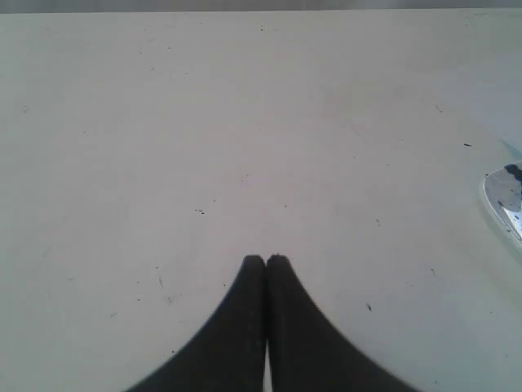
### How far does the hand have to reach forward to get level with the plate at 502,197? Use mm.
196 millimeters

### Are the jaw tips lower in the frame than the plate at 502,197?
yes

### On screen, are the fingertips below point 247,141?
yes

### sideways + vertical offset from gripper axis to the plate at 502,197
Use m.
right: 0.191 meters; down: 0.056 meters

